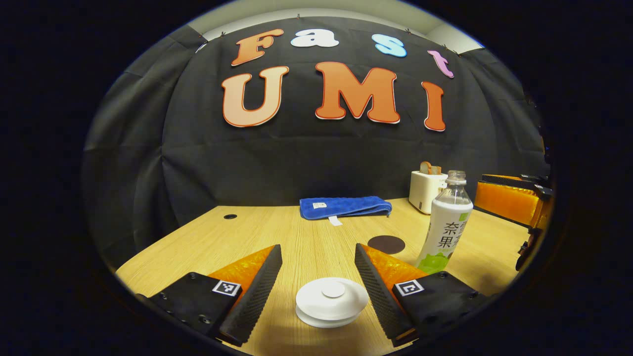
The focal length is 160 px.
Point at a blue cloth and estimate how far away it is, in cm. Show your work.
Position in the image: (368, 205)
Edges: (299, 209), (391, 204)
Span in the image = sqrt((391 - 299)^2 + (209 - 204)^2) = 92 px
True span ≈ 35.5 cm
Distance = focal length * true span / span in the image = 160 * 35.5 / 92 = 61.7 cm
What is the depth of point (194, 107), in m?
0.495
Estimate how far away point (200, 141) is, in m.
0.554
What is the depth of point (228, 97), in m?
0.521
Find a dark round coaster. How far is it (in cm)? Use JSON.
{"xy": [387, 244], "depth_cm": 34.8}
